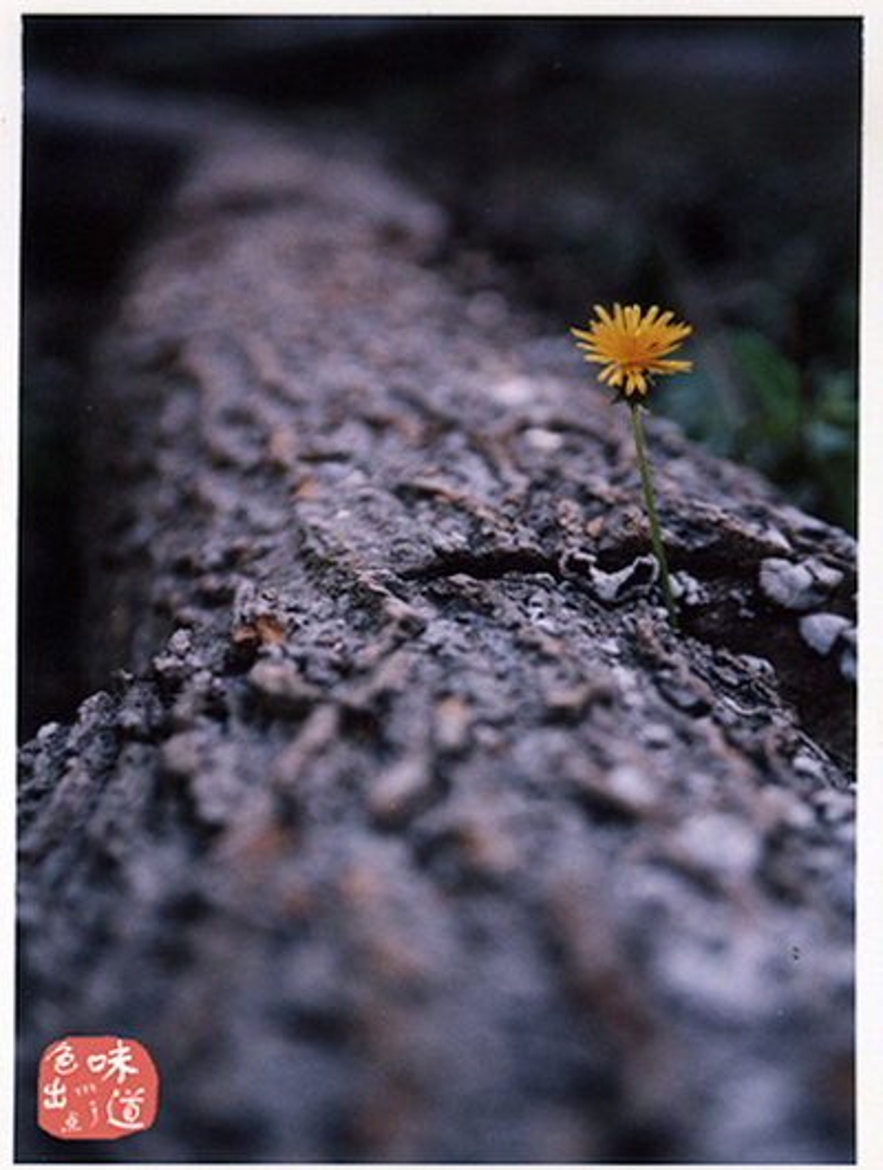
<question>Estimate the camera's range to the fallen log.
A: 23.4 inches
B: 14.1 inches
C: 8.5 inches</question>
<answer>B</answer>
